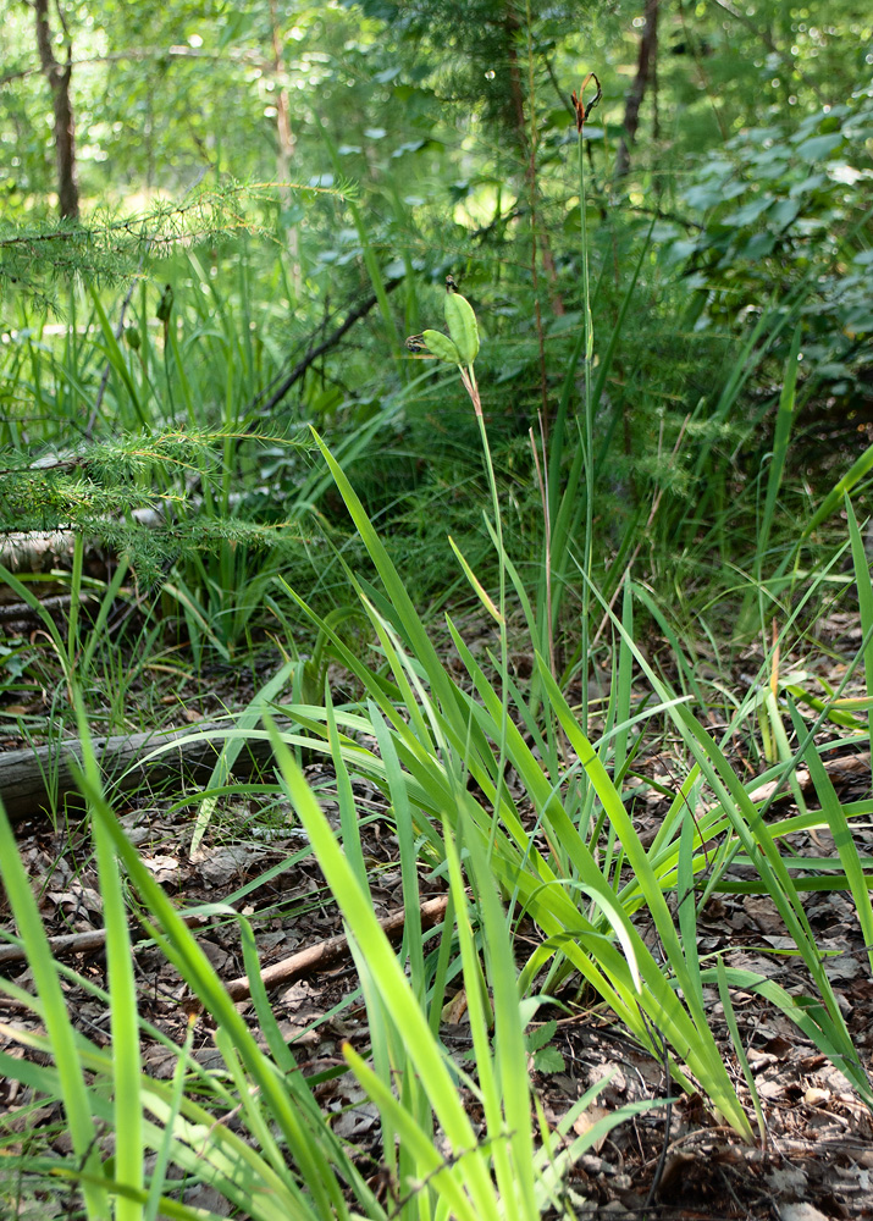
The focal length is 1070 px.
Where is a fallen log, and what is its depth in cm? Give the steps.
Location: (332, 951)
Edge pixels: (230, 993), (447, 905)
Size in pixels = √((447 - 230)² + (993 - 905)²) = 234 px
Actual size ≈ 17.4 cm
Depth = focal length × actual size / size in pixels = 1070 × 17.4 / 234 = 79.6 cm
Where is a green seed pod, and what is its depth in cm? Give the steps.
Location: (462, 326)
Edge pixels: (453, 293), (471, 363)
Size in pixels = √((471 - 453)² + (363 - 293)²) = 72 px
Actual size ≈ 4.5 cm
Depth = focal length × actual size / size in pixels = 1070 × 4.5 / 72 = 66.9 cm
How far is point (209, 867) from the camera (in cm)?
93.3
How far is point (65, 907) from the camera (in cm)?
89.0
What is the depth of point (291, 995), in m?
0.784
